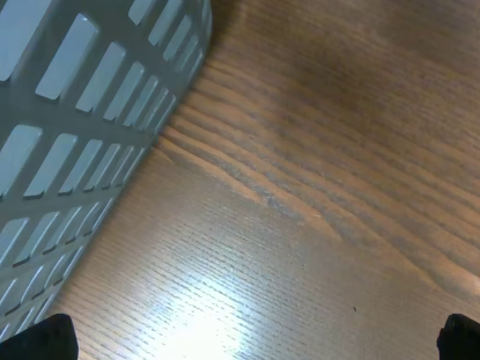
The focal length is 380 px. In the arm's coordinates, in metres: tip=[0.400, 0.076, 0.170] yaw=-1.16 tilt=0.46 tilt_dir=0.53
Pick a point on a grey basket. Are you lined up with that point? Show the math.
Grey basket: at (36, 81)
Spot straight below the gripper: (266, 250)
Error right in the image ≈ -0.060 m
Error up in the image ≈ 0.067 m
Image right, in the arm's axes = (cos(yaw), sin(yaw)) = (cos(-1.16), sin(-1.16)) = (0.399, -0.917)
Image up, in the arm's axes = (-sin(yaw), cos(yaw)) = (0.917, 0.399)
Move = error right × image right + error up × image up = -0.060 × (0.399, -0.917) + 0.067 × (0.917, 0.399) = (0.037, 0.082) m
New position = tip + move = (0.400, 0.076) + (0.037, 0.082) = (0.437, 0.158) m
Distance to move = √(0.037² + 0.082²) = 0.090 m
Lined up (within 0.02 m)? 0.090 ≥ 0.02, so no
